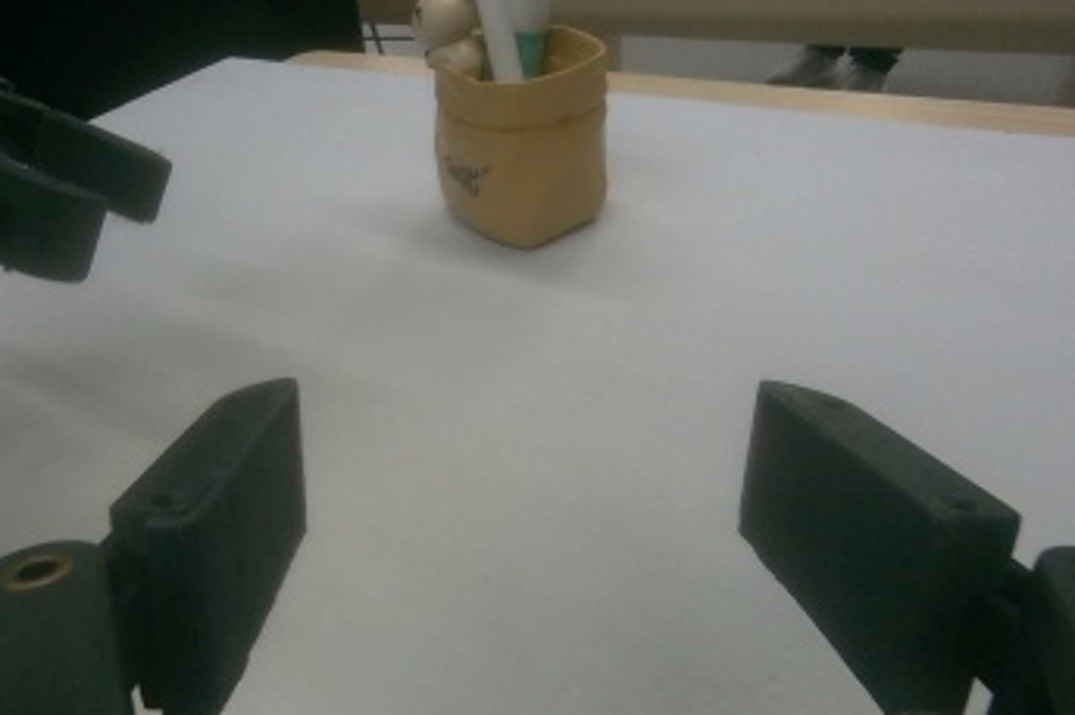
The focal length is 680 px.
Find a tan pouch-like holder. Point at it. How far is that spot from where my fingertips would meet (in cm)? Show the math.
Where the fingertips would meet: pixel (514, 427), depth: about 11.2 cm
Tan pouch-like holder: pixel (520, 132), depth: about 27.8 cm
Forward = object depth - fingertip depth = 27.8 - 11.2 = 16.6 cm
Right of the fingertips: about 1.6 cm
Down from the fingertips: about -10.9 cm
Distance = sqrt(forward^2 + right^2 + down^2) = sqrt(16.6^2 + 1.6^2 + (-10.9)^2) = 19.9 cm
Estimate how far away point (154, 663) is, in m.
0.068
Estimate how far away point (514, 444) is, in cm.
22.7
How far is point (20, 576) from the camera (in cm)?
6.3
